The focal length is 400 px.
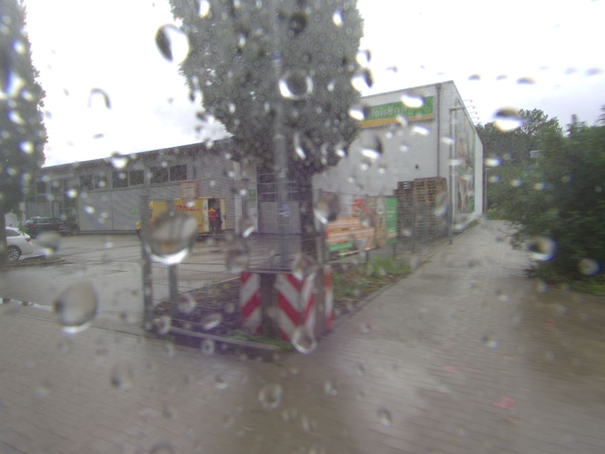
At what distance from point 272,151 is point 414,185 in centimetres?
1386

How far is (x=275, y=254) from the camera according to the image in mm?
15132

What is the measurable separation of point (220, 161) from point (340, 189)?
1008 cm

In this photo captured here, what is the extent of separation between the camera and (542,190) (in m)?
8.97

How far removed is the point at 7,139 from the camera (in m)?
13.0

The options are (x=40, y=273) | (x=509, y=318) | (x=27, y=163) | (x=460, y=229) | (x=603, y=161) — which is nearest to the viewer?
(x=509, y=318)

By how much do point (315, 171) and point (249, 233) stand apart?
65.7 feet

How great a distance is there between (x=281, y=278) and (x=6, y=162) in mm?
13983

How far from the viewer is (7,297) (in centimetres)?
748

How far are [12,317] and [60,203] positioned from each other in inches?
1873

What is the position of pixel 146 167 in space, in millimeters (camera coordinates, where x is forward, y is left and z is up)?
(33912, 13647, 4984)

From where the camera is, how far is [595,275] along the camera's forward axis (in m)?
7.54

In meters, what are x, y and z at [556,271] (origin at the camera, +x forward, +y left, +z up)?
(7.91, -4.79, -0.82)

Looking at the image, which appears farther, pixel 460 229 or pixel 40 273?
pixel 460 229

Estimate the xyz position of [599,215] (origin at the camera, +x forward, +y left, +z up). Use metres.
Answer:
(7.74, -5.41, 0.20)

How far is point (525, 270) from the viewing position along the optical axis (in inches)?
366

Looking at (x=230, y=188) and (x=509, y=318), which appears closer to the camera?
(x=509, y=318)

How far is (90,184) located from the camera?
44.6 meters

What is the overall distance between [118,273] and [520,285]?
10052mm

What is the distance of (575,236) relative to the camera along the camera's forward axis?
7524 millimetres

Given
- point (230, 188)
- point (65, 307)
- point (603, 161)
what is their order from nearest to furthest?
1. point (65, 307)
2. point (603, 161)
3. point (230, 188)

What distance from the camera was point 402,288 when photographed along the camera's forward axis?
7.54 meters
